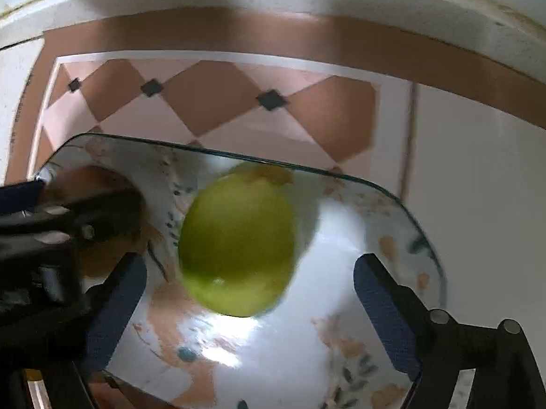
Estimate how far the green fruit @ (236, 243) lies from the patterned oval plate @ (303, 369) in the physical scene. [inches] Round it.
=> Approximately 4 inches
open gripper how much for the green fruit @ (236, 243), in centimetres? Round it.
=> Approximately 5 centimetres
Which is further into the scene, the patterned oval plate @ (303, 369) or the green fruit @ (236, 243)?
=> The patterned oval plate
